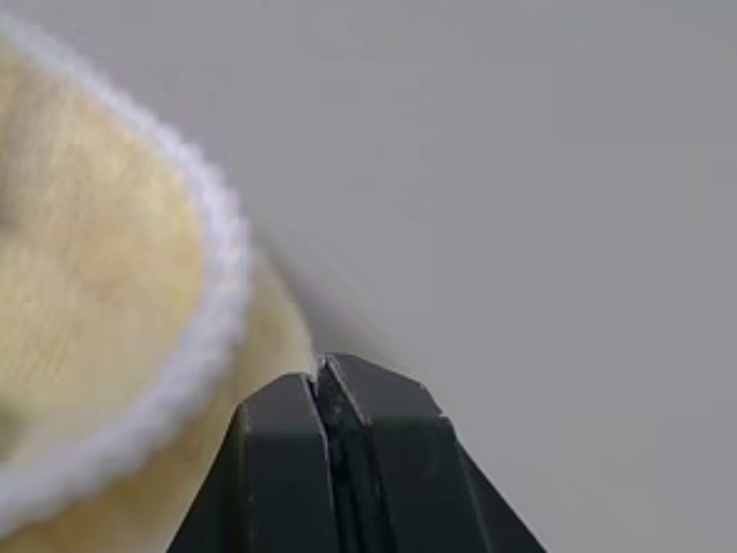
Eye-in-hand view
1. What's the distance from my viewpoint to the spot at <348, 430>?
7.8 centimeters
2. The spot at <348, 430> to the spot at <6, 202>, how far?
13.3 centimeters
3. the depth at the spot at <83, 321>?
17.0 centimeters
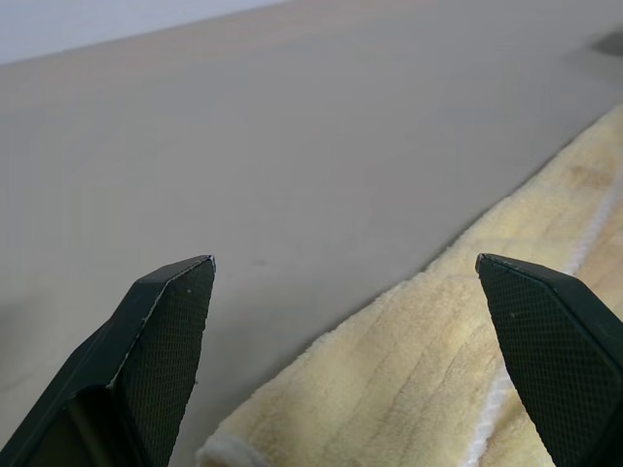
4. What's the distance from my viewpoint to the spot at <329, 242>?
22.7 centimeters
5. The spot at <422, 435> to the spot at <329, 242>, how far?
11.6 centimeters
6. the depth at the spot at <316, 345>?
16.8 centimeters
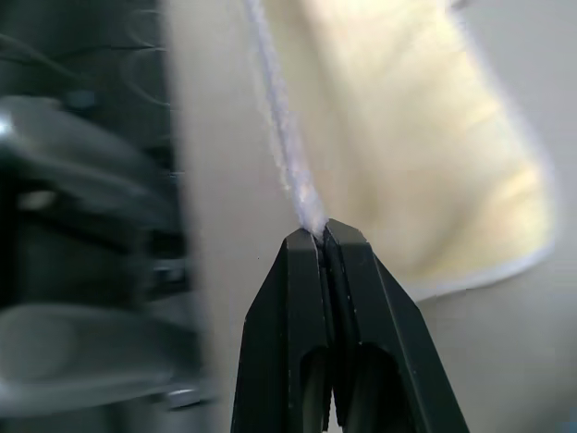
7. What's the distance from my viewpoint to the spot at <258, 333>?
6.2 centimeters
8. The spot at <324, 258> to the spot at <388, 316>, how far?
2.2 centimeters
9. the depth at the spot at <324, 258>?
8.1 centimeters
